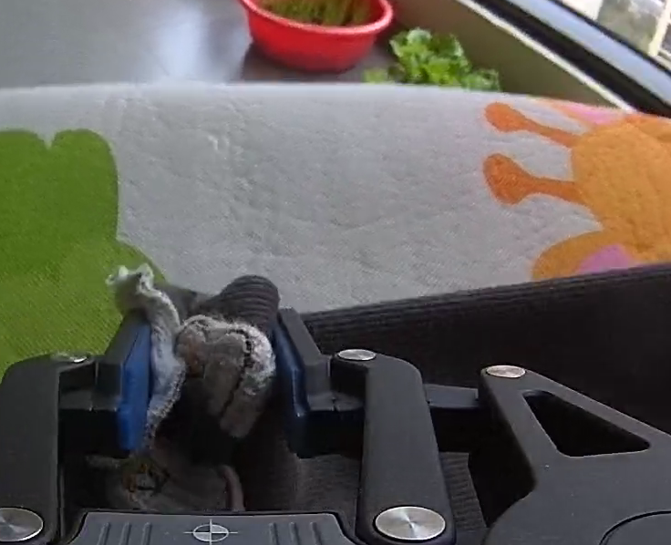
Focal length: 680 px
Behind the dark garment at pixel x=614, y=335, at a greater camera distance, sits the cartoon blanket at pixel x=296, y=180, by 8.3 cm.
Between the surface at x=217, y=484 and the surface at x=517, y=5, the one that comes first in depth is the surface at x=217, y=484.
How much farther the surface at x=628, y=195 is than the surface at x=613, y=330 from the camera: 12.5 cm.
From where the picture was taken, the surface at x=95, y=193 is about 24.4 cm away.
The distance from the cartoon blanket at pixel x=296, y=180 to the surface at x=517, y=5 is 119.0 cm.
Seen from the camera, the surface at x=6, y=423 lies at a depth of 7.9 cm.
